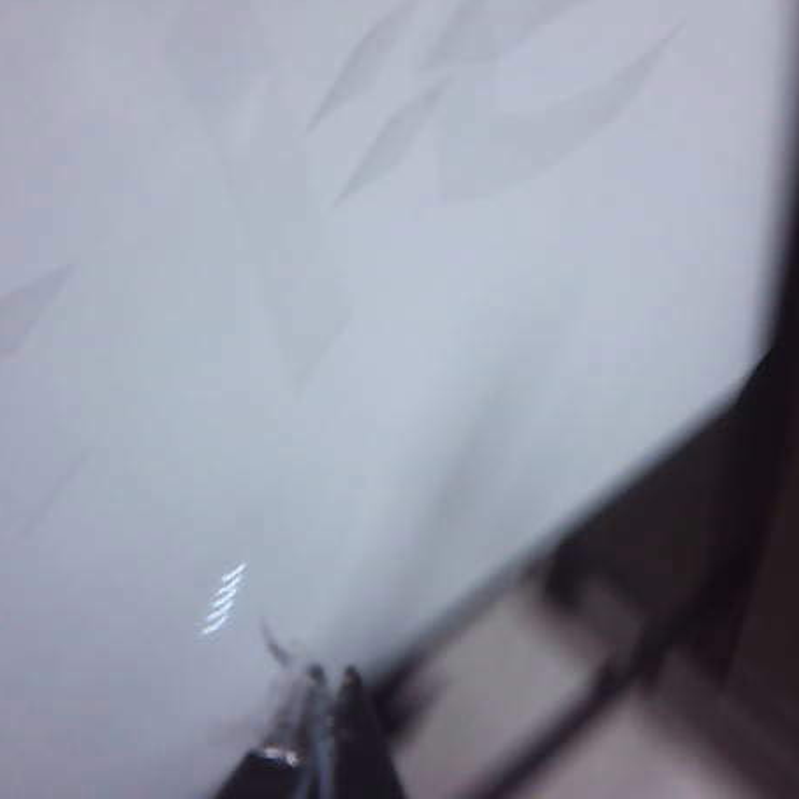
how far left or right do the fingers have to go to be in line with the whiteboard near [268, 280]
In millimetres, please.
It comes to 32 millimetres to the left.

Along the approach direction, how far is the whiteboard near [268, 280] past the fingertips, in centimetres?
Roughly 15 centimetres.

